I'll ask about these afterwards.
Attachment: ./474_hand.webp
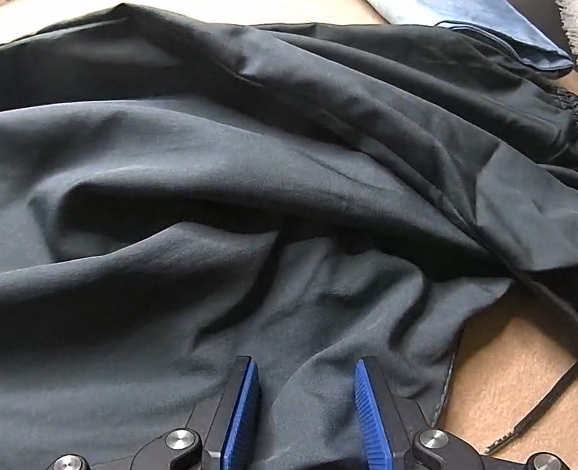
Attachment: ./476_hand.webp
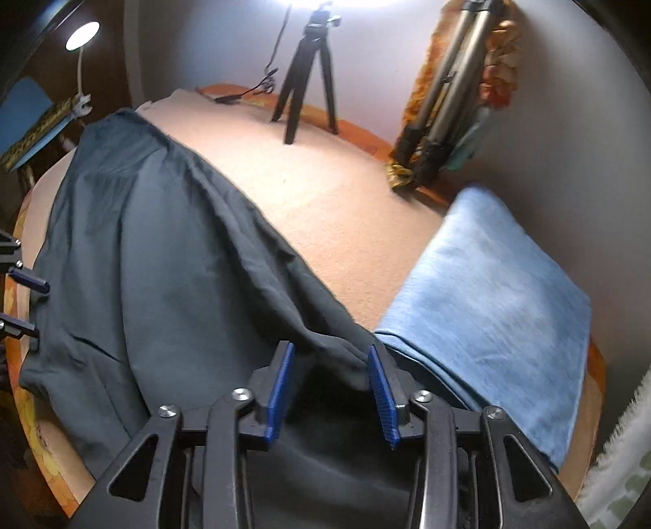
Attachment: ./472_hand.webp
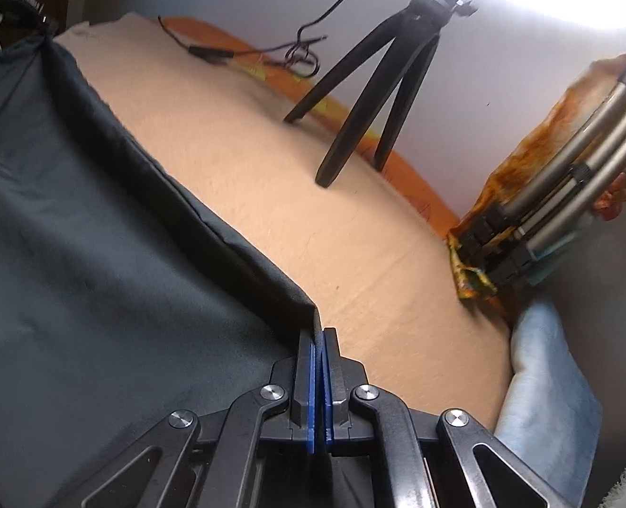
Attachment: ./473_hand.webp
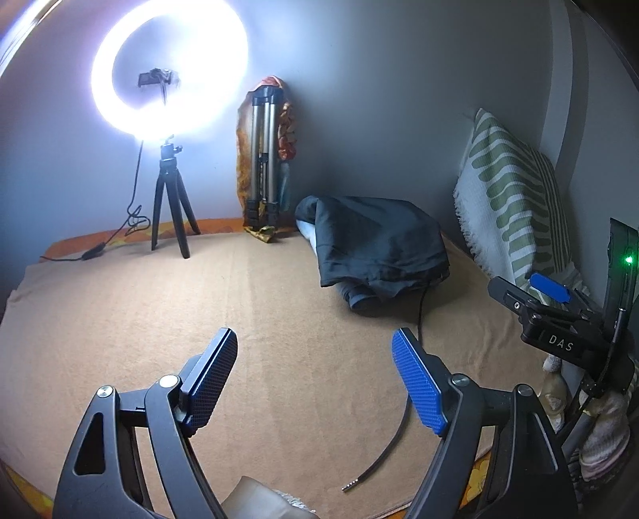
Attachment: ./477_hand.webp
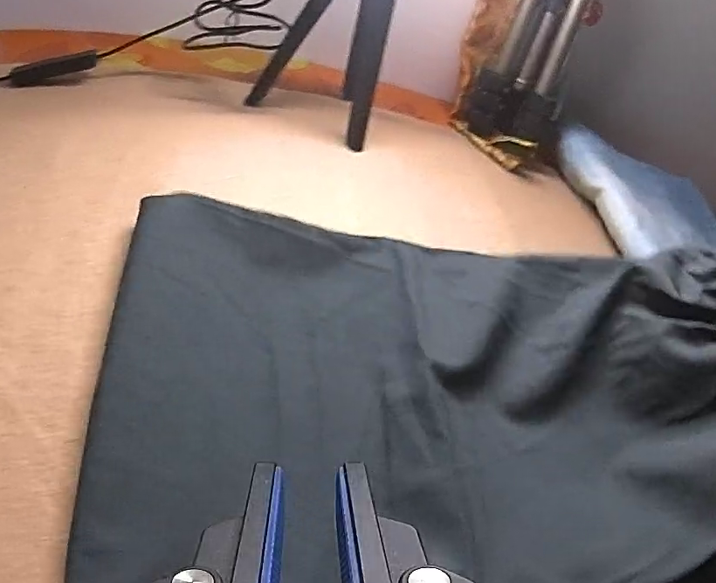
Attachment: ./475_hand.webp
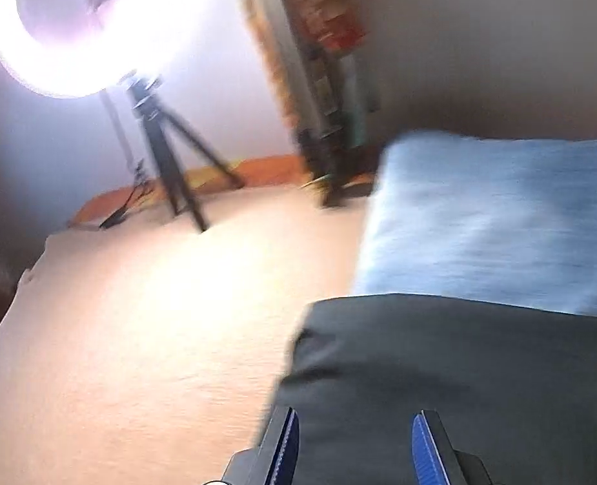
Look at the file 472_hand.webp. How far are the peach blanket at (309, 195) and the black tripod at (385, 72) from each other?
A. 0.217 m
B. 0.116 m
B.
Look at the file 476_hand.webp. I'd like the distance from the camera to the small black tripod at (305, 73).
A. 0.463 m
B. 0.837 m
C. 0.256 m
C.
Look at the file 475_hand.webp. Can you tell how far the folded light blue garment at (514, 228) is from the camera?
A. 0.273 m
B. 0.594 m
A.
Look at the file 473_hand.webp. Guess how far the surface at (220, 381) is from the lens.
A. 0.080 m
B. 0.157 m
A.
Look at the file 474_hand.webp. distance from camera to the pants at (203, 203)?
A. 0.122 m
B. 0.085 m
A.
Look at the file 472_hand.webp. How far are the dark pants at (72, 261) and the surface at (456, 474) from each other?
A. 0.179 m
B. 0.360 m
A.
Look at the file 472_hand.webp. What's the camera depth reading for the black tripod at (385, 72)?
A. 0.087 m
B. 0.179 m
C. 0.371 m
B.
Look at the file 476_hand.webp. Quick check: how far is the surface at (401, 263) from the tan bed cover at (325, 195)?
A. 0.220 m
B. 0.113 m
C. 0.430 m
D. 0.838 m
B.
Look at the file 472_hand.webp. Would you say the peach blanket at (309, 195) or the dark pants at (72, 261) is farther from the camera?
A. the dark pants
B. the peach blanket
B.
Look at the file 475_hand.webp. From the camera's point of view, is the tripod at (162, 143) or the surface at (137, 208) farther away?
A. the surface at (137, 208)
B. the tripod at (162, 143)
A.
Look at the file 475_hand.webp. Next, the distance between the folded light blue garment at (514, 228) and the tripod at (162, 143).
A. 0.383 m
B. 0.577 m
A.
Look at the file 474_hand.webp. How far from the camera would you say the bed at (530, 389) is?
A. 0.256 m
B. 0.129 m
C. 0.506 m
B.
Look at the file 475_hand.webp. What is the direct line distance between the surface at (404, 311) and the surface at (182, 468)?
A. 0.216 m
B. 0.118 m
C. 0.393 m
A.
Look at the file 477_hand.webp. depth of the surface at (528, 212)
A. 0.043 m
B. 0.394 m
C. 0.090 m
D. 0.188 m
B.
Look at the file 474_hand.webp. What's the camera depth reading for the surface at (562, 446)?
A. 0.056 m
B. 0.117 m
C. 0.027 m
B.
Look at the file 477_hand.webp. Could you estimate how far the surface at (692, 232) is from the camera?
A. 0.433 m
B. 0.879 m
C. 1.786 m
A.
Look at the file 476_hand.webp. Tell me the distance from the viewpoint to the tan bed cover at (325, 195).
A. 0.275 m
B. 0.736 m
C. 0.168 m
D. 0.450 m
A.
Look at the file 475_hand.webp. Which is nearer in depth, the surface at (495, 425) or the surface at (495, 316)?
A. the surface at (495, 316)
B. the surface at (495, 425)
B.
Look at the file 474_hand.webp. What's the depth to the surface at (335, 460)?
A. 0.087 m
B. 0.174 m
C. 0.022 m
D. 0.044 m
A.
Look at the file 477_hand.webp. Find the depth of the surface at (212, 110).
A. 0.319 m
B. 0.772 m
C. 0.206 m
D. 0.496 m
A.
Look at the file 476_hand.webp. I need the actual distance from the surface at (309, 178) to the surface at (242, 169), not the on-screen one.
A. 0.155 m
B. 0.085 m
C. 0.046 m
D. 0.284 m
B.
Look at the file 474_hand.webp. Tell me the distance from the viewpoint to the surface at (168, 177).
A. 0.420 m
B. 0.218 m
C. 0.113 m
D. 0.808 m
C.
